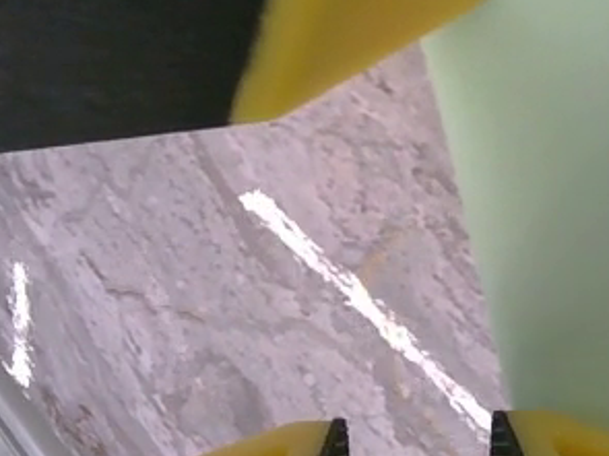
From the camera's point of view, which is nearer: the surface at (36, 124) or the surface at (254, 281)?
surface at (36, 124)

I need the depth offset of the surface at (306, 215) relative to the surface at (11, 17), please. Give it in cm. Leave out the unit.
7.1

Give me the range from the camera to the surface at (411, 9). Give it in cm. Leave out the unit.
8.3

Tell me if the surface at (585, 186) is nearer to the camera than 6 cm. Answer yes or no.
no

Compute the depth of the surface at (403, 335) in camera coordinates. Give it in cm. Leave out the unit.
13.1

What's the spatial distance between the surface at (585, 186) and the surface at (306, 215) in cm? Leave out the unit.
5.4

